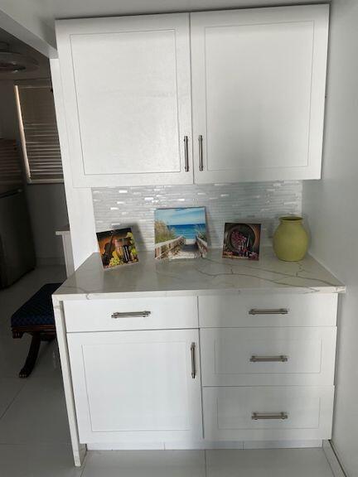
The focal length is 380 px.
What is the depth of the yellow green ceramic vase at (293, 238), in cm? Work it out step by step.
Edge pixels: (290, 215), (290, 261)
True size ≈ 22.1 cm
Size in pixels = 261 - 215 = 46 px
Distance from the camera = focal length × true size / size in pixels = 380 × 22.1 / 46 = 182.6 cm
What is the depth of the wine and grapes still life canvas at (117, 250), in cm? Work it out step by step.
Edge pixels: (99, 250), (135, 243)
True size ≈ 18.6 cm
Size in pixels = √((135 - 99)² + (250 - 243)²) = 37 px
Distance from the camera = focal length × true size / size in pixels = 380 × 18.6 / 37 = 191.0 cm
